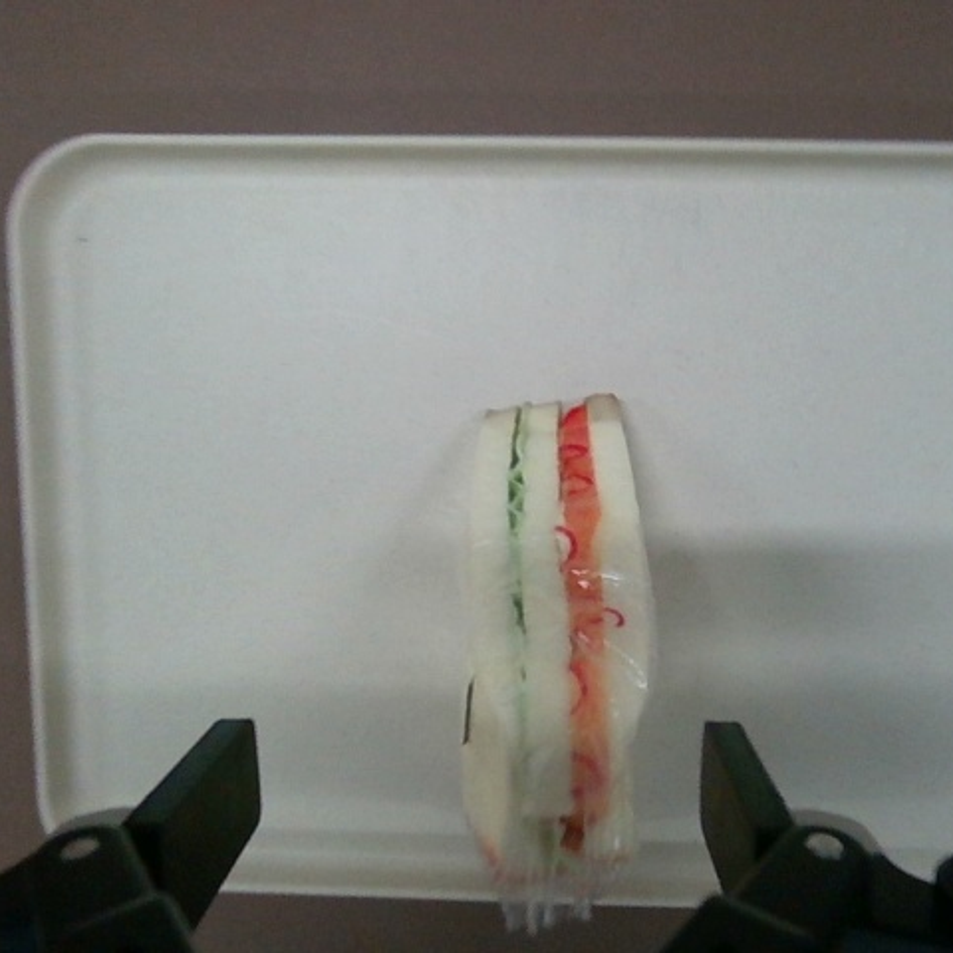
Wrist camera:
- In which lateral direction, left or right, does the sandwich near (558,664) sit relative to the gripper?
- Right.
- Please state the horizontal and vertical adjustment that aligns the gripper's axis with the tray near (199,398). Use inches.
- You'd move 4.2 inches to the left and 2.6 inches up.
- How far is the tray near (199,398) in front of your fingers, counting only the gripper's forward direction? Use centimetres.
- Something like 11.9 centimetres.
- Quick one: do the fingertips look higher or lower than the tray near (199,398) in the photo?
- The fingertips are lower in the photo.
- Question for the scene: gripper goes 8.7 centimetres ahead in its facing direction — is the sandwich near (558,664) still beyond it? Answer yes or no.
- No.
